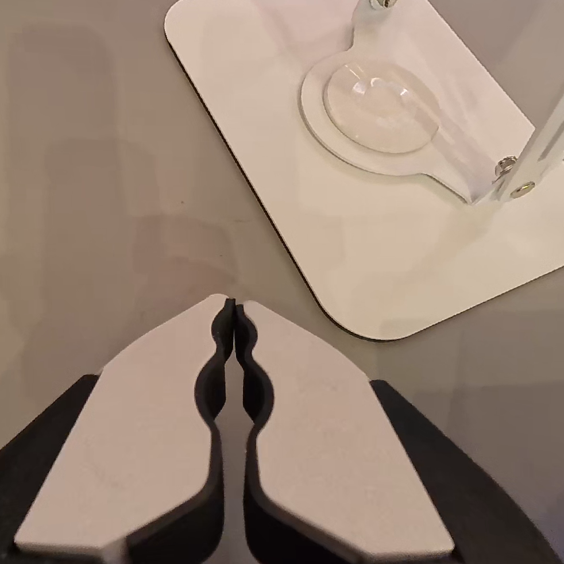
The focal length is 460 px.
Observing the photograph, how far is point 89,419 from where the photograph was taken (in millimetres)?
79

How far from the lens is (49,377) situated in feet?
0.540

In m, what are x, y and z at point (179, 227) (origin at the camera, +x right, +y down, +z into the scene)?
(-0.049, -0.022, 0.210)

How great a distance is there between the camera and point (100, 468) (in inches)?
2.75

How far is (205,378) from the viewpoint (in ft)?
0.307

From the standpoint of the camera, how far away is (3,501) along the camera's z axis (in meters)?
0.062

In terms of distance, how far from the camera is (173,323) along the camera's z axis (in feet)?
0.361

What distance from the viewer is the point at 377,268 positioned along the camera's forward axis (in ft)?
0.719

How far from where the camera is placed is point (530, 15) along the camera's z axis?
1.138ft

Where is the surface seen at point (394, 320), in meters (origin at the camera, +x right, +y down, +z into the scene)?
(0.047, 0.020, 0.208)

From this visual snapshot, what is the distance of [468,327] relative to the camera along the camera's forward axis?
8.62 inches
